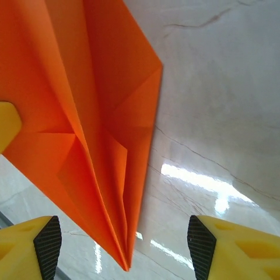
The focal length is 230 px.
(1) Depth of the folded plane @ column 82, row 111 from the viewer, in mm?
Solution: 115 mm
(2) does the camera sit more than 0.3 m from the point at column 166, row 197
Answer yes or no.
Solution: No
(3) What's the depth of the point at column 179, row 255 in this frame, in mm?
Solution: 139 mm
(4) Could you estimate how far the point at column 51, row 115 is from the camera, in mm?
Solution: 124 mm
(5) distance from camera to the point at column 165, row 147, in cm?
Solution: 12.8 cm
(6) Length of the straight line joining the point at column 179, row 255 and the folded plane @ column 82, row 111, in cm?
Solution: 10.3 cm
